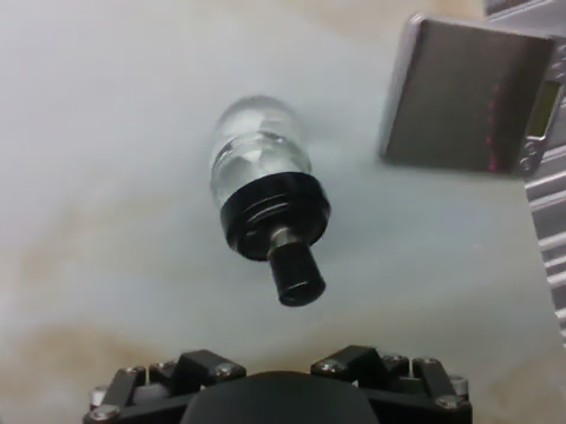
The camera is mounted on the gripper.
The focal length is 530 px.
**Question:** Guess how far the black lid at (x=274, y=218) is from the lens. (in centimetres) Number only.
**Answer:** 29.4

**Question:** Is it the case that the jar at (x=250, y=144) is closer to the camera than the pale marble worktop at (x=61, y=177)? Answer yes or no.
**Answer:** Yes

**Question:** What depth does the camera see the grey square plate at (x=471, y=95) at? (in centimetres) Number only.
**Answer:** 38.5

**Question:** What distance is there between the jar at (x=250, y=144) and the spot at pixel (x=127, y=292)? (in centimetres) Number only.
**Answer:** 21.0

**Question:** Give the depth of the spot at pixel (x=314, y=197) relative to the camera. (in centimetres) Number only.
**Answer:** 30.2

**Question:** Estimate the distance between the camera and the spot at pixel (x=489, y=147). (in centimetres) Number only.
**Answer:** 40.3

